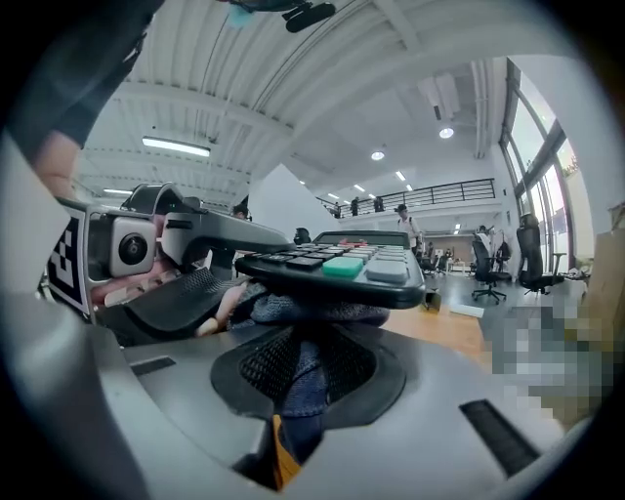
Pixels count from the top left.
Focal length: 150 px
**distance camera point (x=366, y=173)
[m] Leave out the unit.**
6.39

**Need the closer of point (x=294, y=145) and point (x=398, y=169) to the camera.**
point (x=294, y=145)

**Please report the distance between the lens and point (x=287, y=150). [m] Leave out the unit.**
2.16

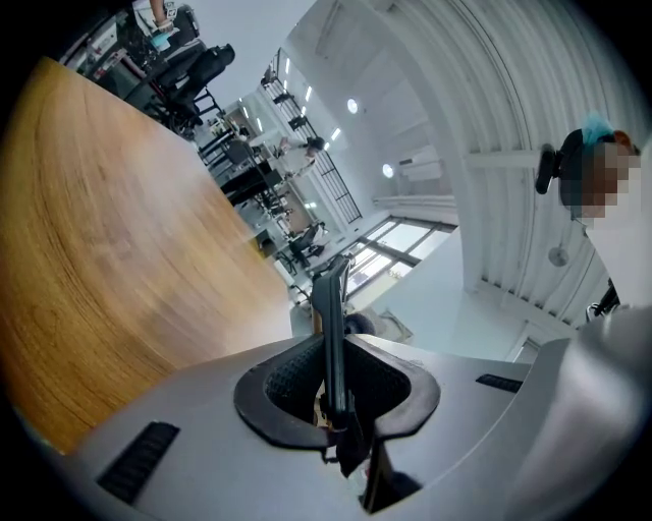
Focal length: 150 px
**distance camera point (x=313, y=120)
[m] Leave out the unit.**
5.14

**Need the closer of point (x=437, y=211) and point (x=334, y=143) to the camera.**
point (x=437, y=211)

**Please report the distance between the lens and point (x=372, y=250). [m] Leave out the unit.**
5.06

